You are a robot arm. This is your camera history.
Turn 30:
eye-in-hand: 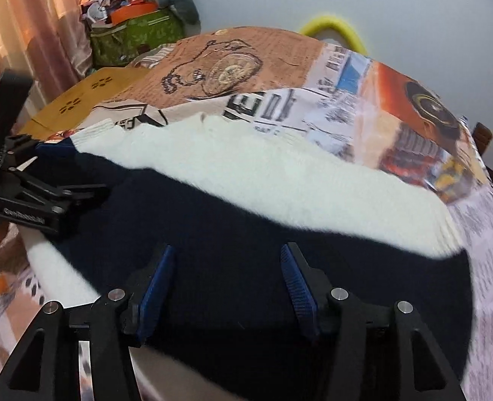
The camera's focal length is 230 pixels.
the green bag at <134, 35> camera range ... 1021 millimetres
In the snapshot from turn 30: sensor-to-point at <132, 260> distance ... 127 millimetres
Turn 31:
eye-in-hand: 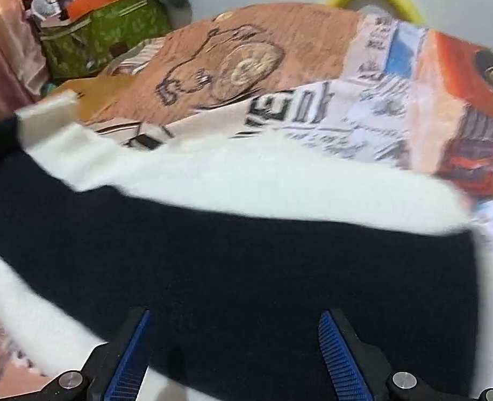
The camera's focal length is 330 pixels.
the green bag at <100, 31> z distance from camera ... 1235 millimetres
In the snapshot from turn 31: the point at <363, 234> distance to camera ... 170 millimetres
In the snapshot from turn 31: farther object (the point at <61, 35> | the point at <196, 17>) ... the point at <196, 17>
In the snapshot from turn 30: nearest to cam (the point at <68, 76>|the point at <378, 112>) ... the point at <378, 112>
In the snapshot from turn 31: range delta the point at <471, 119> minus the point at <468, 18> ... -676 millimetres
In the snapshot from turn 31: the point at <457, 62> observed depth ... 415 millimetres
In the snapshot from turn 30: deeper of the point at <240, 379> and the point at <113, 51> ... the point at <113, 51>
